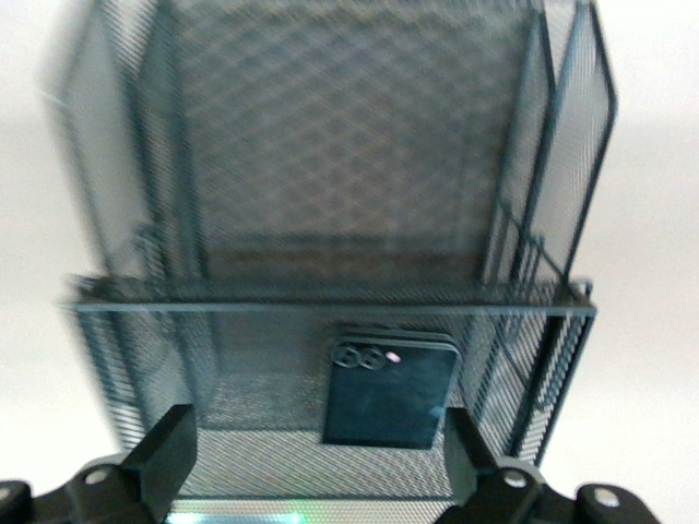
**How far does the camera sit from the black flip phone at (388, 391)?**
I'd estimate 24.7 centimeters.

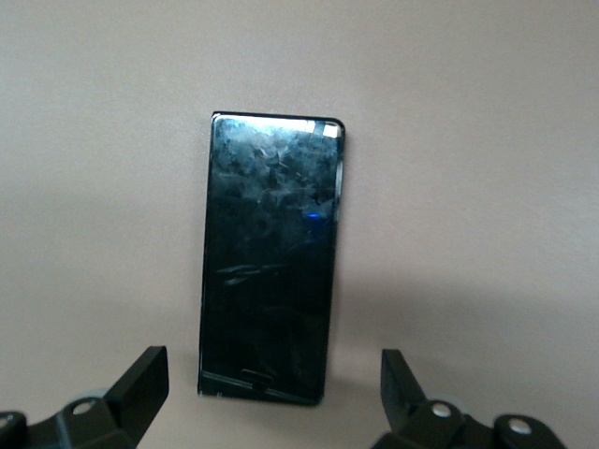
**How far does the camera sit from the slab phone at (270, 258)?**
I'd estimate 19.2 centimeters.

